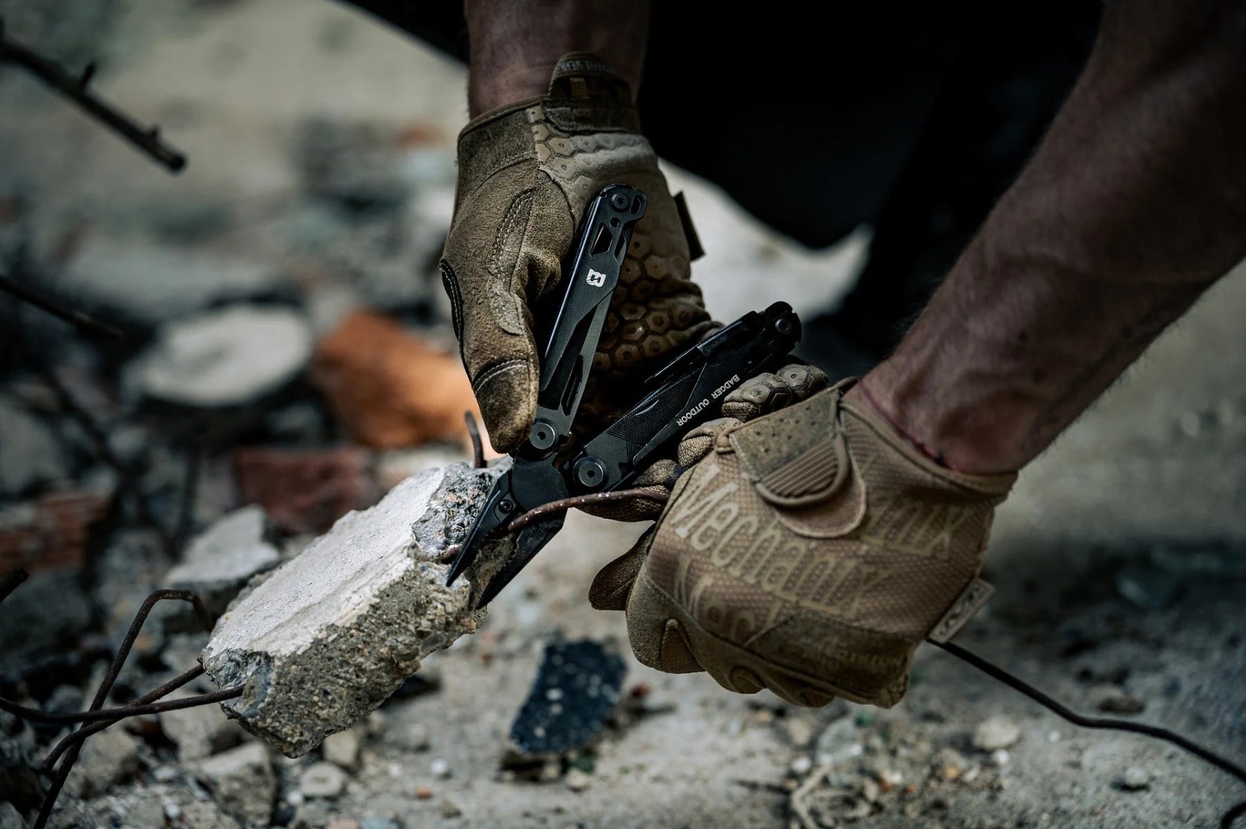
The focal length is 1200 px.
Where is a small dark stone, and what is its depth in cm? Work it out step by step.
Location: (569, 698)
Edge pixels: (524, 753), (606, 649)
Span in the image = √((606 − 524)² + (753 − 649)²) = 132 px
Actual span ≈ 5.9 cm
Distance = focal length × actual span / span in the image = 1200 × 5.9 / 132 = 53.6 cm
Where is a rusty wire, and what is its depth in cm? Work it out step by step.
Location: (583, 503)
Edge pixels: (507, 524), (668, 496)
Span in the image = √((668 − 507)² + (524 − 496)²) = 163 px
Actual span ≈ 5.6 cm
Distance = focal length × actual span / span in the image = 1200 × 5.6 / 163 = 41.2 cm
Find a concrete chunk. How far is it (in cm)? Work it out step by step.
Location: (353, 613)
Edge pixels: (238, 720), (505, 468)
Span in the image = √((505 − 238)² + (720 − 468)²) = 367 px
Actual span ≈ 12.6 cm
Distance = focal length × actual span / span in the image = 1200 × 12.6 / 367 = 41.2 cm
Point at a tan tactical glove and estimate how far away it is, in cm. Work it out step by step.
Location: (803, 557)
Edge pixels: (597, 605), (1008, 490)
Span in the image = √((1008 − 597)² + (605 − 490)²) = 427 px
Actual span ≈ 13.4 cm
Distance = focal length × actual span / span in the image = 1200 × 13.4 / 427 = 37.7 cm
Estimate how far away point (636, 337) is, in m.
0.45
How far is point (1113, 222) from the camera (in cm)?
33.6
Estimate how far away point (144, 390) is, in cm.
73.4
